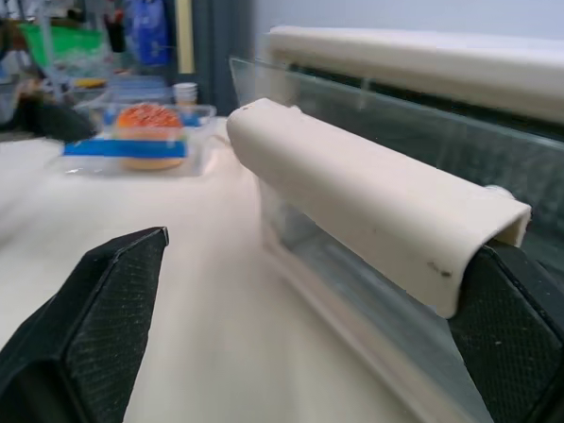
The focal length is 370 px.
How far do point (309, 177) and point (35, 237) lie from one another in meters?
0.329

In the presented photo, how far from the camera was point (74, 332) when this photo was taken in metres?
0.058

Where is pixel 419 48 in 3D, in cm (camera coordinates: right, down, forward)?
(5.6, -6.7, 15.2)

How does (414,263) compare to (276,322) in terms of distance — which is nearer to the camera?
(414,263)

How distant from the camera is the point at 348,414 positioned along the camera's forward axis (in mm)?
206

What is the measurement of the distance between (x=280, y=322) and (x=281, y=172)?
0.162 metres

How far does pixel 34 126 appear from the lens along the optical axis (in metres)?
0.256

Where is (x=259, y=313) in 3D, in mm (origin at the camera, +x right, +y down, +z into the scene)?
(-17, 76, 275)

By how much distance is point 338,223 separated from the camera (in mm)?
111

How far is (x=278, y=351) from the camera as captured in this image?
24.5cm

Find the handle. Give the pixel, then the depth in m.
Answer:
(370, 200), 0.095 m

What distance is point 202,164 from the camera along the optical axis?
49.6 cm

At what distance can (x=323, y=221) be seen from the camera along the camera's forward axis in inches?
4.73

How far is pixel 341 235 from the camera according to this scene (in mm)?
112

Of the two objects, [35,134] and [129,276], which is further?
[35,134]

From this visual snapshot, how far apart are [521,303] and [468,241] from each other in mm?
16

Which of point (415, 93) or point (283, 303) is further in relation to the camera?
point (283, 303)

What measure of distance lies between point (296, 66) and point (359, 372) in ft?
0.640
